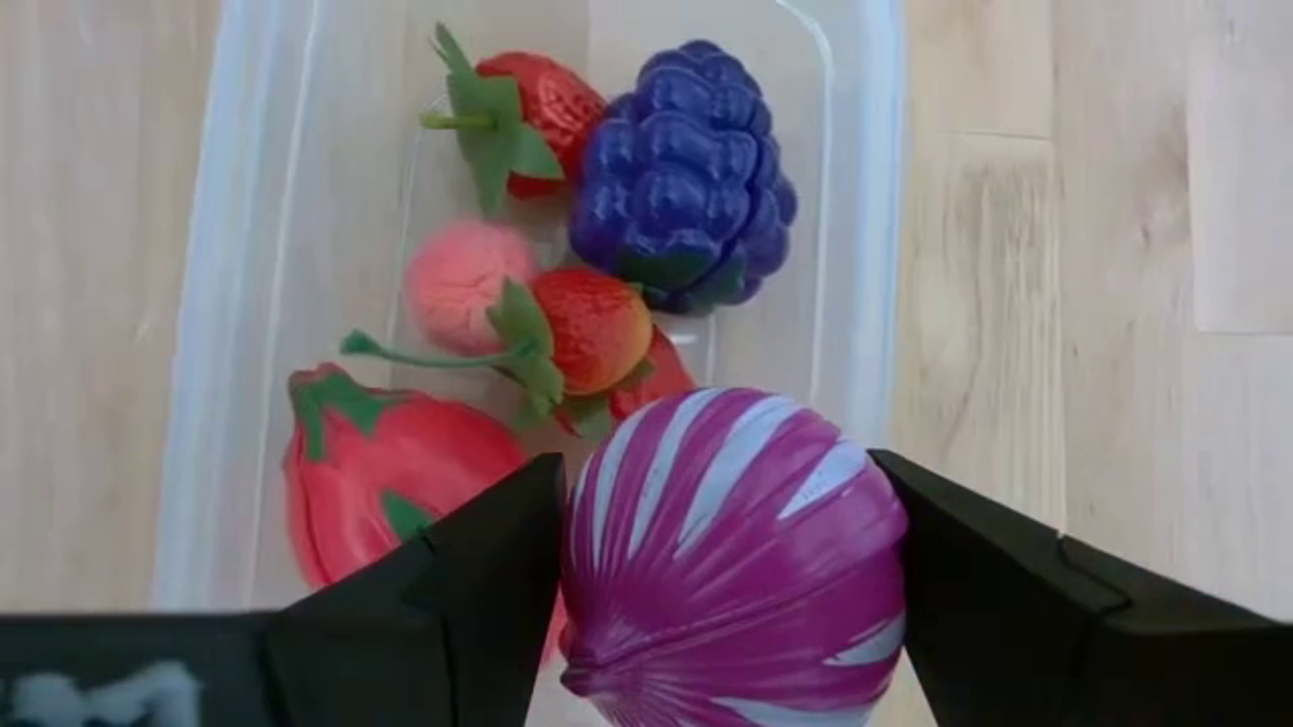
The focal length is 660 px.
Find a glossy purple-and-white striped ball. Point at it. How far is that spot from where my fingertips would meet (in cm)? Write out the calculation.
Where the fingertips would meet: at (713, 481), depth: about 10.9 cm
Glossy purple-and-white striped ball: at (732, 540), depth: about 7.9 cm
Ahead = object depth - fingertip depth = 7.9 - 10.9 = -3.0 cm
Right of the fingertips: about -0.1 cm
Down from the fingertips: about 0.2 cm
Straight-line distance = sqrt(ahead^2 + right^2 + down^2) = sqrt((-3.0)^2 + (-0.1)^2 + 0.2^2) = 3.0 cm
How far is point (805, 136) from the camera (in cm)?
18.2
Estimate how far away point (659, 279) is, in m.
0.134
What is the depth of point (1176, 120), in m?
0.204
